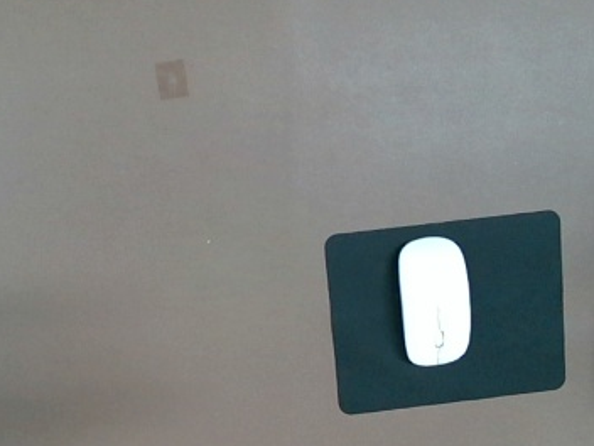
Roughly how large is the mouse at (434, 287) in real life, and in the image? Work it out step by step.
Physical size ≈ 11.2 cm
Opposite edges: (430, 236), (440, 364)
Size in pixels = √((440 - 430)² + (364 - 236)²) = 128 px
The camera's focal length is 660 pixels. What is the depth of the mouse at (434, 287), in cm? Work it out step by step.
Distance = focal length × physical size / size in pixels = 660 × 11.2 / 128 = 57.7 cm
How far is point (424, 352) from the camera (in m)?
0.57
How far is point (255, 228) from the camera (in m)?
0.56
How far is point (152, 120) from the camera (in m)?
0.54
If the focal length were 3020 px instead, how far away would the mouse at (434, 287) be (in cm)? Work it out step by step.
Distance = focal length × physical size / size in pixels = 3020 × 11.2 / 128 = 264.2 cm
